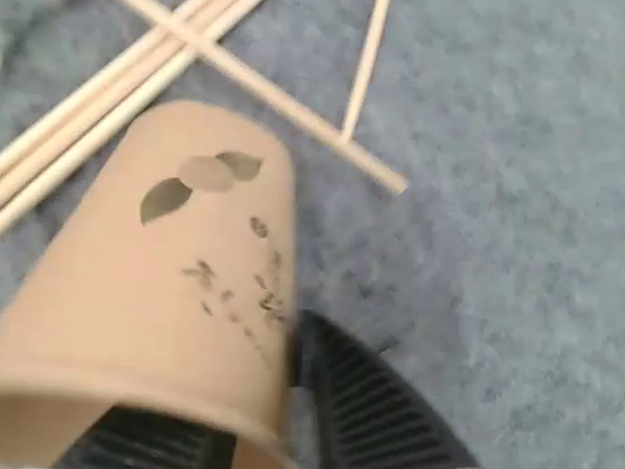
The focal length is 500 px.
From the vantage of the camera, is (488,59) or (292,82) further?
(488,59)

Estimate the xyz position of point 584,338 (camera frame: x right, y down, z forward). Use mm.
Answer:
(130, 50, 242)

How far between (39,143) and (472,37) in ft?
0.644

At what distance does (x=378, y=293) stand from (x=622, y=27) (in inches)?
9.23

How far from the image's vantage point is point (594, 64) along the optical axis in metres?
0.282

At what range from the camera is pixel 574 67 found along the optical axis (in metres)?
0.274

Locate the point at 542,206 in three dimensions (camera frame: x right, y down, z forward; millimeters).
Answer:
(111, -14, 246)

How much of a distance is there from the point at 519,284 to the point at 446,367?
0.183 ft

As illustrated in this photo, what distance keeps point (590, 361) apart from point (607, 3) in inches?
8.15

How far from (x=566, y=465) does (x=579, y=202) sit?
12.5 cm

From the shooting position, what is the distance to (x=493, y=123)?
0.242m

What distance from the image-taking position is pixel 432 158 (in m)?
0.223

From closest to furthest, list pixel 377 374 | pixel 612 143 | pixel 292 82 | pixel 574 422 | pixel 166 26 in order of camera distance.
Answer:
1. pixel 377 374
2. pixel 166 26
3. pixel 292 82
4. pixel 574 422
5. pixel 612 143

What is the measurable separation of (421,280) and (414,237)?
18 mm

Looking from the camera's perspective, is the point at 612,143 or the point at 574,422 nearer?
the point at 574,422

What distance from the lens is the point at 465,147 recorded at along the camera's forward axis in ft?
0.761

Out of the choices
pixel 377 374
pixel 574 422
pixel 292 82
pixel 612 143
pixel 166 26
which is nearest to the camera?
pixel 377 374

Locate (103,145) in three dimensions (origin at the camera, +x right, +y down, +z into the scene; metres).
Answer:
(-0.070, -0.029, 0.168)

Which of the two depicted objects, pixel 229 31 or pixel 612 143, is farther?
pixel 612 143

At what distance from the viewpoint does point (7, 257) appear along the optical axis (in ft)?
0.496

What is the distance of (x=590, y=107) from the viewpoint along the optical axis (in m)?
0.274

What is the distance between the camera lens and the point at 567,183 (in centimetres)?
25.6

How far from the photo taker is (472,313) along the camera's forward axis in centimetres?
21.7
